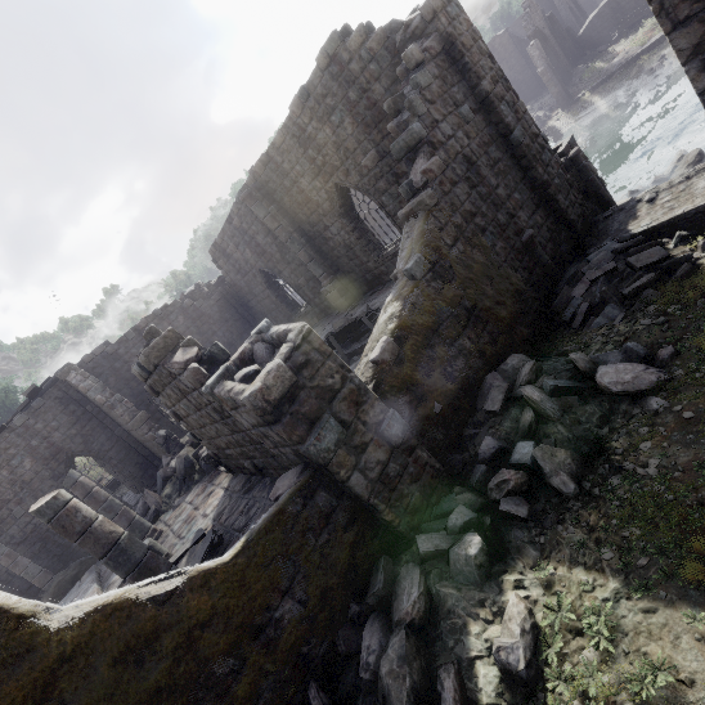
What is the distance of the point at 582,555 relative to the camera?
15.9 feet

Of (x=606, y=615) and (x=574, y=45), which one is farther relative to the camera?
(x=574, y=45)

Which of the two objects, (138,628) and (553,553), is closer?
(138,628)

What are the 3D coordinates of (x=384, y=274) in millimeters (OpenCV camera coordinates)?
(1348, -3271, 17153)

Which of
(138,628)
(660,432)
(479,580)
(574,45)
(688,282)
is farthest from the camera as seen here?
(574,45)

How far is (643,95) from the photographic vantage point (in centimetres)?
2666

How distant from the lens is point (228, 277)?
80.5ft

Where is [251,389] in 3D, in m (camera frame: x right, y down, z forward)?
(-1.32, 0.48, 5.45)

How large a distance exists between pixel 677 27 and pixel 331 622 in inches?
437

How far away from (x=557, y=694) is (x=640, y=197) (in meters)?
11.5

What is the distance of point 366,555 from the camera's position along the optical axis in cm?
606

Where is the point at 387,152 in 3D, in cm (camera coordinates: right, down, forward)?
(115, -640, 1305)

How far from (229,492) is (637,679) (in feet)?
32.5

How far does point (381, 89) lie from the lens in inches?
464

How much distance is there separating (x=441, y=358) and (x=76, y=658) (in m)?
6.38

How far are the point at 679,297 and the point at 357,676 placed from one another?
326 inches

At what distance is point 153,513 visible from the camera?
1547cm

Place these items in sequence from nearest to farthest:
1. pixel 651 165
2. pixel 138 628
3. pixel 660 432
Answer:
pixel 138 628, pixel 660 432, pixel 651 165

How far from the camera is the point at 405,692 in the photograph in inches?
171

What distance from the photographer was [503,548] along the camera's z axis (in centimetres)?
550

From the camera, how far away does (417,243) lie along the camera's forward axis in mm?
8433

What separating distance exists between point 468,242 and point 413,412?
14.0ft
